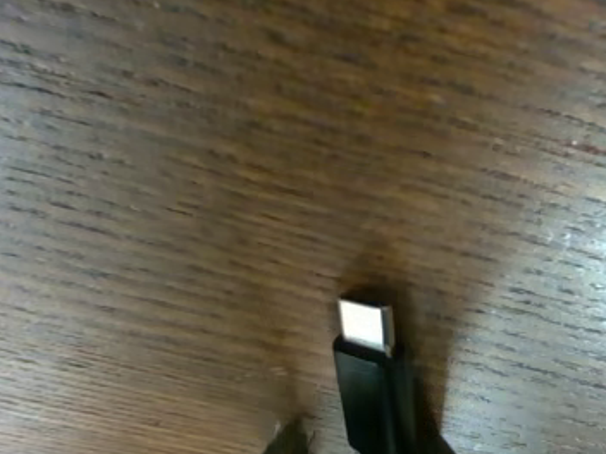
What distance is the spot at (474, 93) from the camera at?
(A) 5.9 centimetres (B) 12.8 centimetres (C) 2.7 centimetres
(A)
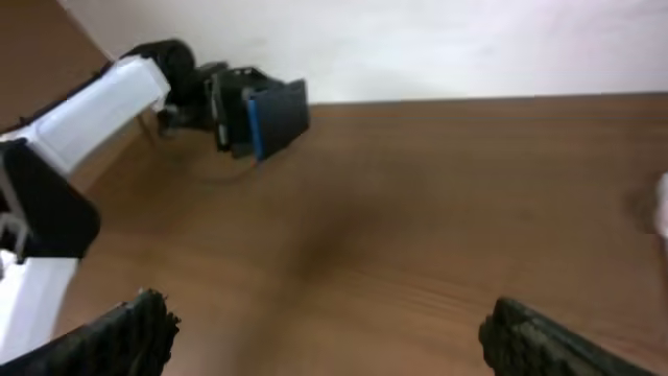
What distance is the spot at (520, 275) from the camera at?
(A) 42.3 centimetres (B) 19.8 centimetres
(A)
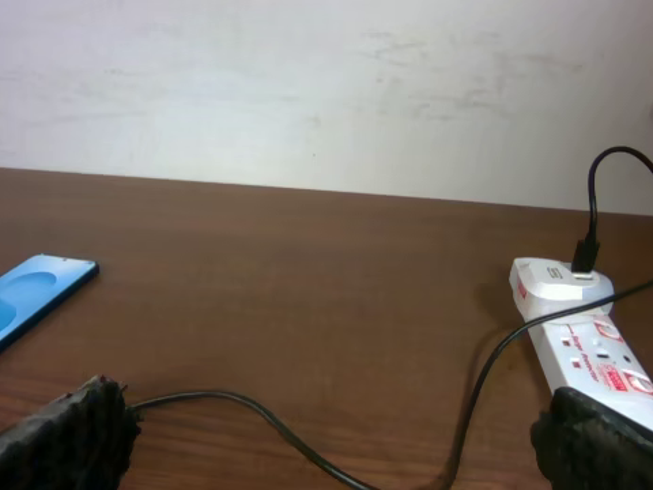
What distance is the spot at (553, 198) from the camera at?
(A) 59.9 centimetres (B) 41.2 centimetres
(A)
